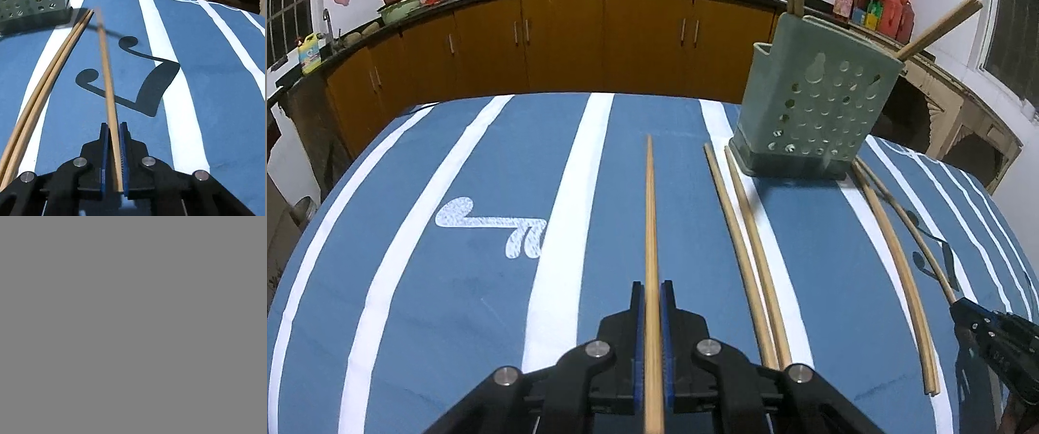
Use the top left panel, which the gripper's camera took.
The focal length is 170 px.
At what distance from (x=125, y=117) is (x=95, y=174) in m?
0.072

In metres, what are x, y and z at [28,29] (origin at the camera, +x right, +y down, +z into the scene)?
(-0.160, -0.119, 0.211)

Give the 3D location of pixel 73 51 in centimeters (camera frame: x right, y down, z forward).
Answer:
(-6.8, -6.4, 18.4)

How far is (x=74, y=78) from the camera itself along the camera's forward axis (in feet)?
0.533

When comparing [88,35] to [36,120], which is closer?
[36,120]

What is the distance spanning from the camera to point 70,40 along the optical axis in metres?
0.190

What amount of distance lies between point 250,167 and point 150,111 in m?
0.110

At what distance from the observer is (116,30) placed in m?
0.212

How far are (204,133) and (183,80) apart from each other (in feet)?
0.196

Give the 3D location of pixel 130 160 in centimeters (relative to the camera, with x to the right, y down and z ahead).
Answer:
(0.0, 2.8, 8.9)

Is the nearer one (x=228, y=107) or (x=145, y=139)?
(x=145, y=139)

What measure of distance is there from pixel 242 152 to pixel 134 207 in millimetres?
103

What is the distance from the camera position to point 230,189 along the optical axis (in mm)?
112

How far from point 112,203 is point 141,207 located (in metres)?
0.020

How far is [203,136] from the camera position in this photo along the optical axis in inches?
5.40

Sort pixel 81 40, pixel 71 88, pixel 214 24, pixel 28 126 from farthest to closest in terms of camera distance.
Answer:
pixel 214 24, pixel 81 40, pixel 71 88, pixel 28 126

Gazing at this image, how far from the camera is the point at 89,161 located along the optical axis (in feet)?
0.282

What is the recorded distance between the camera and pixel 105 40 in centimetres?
19.9

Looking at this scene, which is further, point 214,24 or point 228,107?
point 214,24

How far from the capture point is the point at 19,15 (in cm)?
18.7

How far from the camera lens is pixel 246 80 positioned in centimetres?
17.9

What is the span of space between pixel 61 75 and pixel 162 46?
122 millimetres

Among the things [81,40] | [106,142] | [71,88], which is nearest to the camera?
[106,142]
